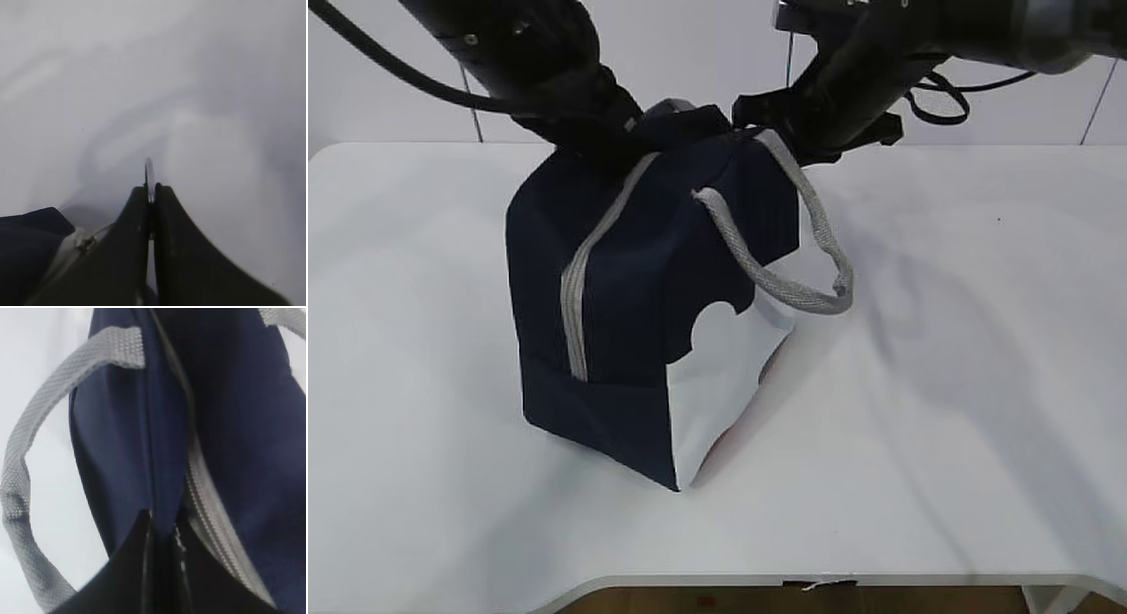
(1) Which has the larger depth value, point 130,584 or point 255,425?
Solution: point 255,425
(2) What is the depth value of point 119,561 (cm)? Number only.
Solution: 8.2
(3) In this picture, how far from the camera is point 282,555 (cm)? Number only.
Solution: 19.6
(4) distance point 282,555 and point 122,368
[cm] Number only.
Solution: 14.7
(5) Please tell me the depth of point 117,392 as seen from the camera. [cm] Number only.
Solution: 14.5
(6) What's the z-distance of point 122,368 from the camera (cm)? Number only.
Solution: 14.5
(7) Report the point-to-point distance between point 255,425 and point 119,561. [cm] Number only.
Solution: 13.5
